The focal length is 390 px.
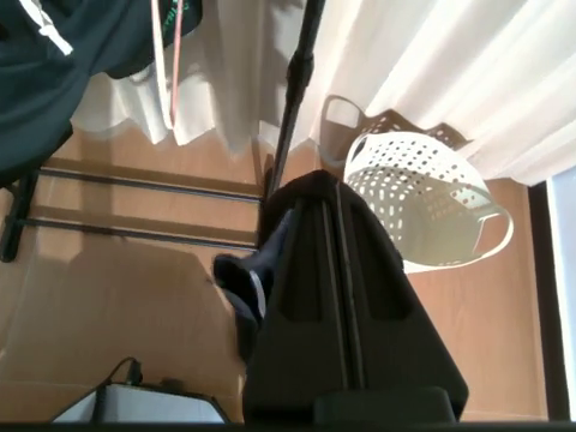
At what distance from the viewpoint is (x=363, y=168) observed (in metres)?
1.201

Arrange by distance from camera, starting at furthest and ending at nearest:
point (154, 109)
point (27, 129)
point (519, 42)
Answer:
point (154, 109), point (519, 42), point (27, 129)

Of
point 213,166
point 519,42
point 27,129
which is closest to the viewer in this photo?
point 27,129

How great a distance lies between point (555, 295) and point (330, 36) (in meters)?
1.117

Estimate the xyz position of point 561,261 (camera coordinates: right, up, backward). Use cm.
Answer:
(91.5, -15.1, -126.7)

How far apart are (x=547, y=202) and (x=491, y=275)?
0.330 m

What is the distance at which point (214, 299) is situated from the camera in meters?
1.196

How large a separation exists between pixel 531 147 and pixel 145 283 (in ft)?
4.101

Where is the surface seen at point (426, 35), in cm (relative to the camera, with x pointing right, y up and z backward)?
(28.8, 37.6, -79.8)

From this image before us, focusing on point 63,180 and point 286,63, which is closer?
point 286,63

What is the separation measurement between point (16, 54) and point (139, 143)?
0.867 meters

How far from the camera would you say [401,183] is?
132.2 centimetres

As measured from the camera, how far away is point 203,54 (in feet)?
3.037

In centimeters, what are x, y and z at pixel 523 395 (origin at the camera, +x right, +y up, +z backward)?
(77.6, -59.1, -124.5)

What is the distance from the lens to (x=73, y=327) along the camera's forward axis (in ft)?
3.701

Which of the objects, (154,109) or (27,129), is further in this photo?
(154,109)

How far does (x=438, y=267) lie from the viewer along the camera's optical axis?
0.996m

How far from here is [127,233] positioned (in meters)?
1.214

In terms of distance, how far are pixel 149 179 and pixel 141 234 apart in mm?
187

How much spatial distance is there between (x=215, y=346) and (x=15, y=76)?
886 mm

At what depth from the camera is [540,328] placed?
4.286 feet

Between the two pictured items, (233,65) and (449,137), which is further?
(449,137)

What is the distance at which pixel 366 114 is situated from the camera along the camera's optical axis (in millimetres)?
1067
